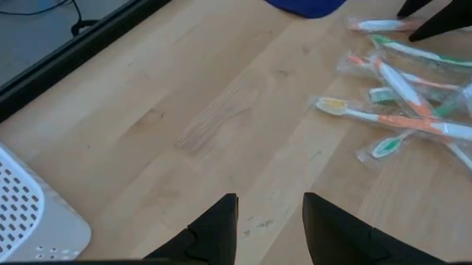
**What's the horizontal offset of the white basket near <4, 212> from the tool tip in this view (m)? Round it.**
0.22m left

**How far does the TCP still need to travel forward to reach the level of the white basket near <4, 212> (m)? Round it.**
0.11m

